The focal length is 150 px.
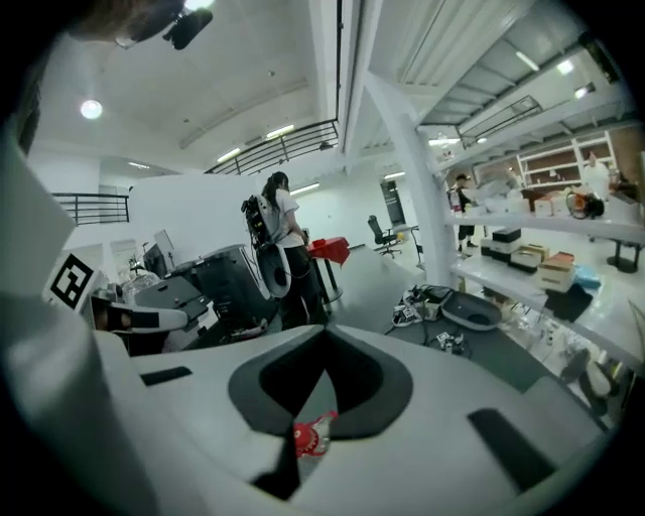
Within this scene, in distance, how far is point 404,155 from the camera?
1.115m

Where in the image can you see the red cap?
(305,435)

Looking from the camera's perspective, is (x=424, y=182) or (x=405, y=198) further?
(x=405, y=198)

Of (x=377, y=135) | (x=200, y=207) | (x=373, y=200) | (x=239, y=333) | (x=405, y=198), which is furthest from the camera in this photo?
(x=405, y=198)

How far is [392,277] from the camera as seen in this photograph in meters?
2.047

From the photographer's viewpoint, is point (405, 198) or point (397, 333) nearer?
point (397, 333)

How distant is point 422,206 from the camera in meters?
1.149

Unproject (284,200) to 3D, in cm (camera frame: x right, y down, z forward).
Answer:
(-33.8, -43.8, 120.5)

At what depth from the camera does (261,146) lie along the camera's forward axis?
352.4 cm

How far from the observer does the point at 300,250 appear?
1292mm

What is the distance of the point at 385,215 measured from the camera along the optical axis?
186.29 inches

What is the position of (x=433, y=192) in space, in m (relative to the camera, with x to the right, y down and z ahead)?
(0.891, -0.491, 1.050)

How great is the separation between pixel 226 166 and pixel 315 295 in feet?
15.283

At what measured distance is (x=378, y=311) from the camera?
4.554ft

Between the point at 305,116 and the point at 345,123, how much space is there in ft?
15.674

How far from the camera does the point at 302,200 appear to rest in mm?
4822

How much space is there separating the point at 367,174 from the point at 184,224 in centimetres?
492.3

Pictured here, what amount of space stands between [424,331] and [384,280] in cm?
112.9
